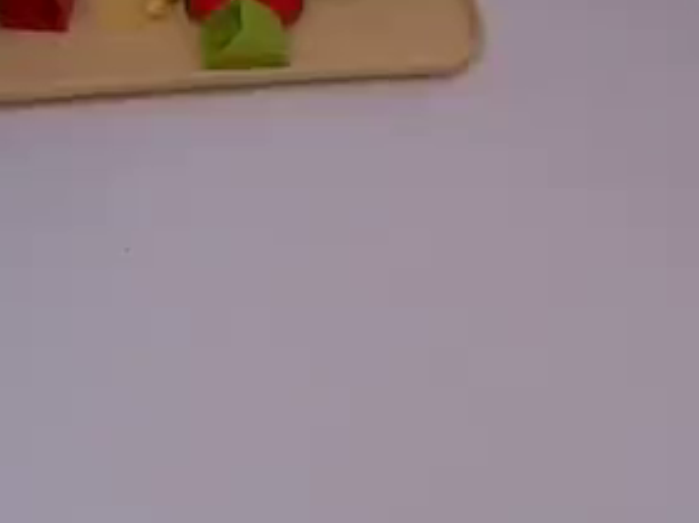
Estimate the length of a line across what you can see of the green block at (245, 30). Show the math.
Physical size: about 4.2 cm
Edge pixels: (202, 30), (283, 30)
Size in pixels = 283 - 202 = 81 px
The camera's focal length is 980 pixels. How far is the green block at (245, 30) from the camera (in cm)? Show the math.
Depth = focal length * physical size / size in pixels = 980 * 4.2 / 81 = 50.8 cm
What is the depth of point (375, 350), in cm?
42.6
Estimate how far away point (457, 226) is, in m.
0.472
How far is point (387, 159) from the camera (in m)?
0.489
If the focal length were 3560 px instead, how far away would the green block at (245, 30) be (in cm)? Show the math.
Depth = focal length * physical size / size in pixels = 3560 * 4.2 / 81 = 184.6 cm
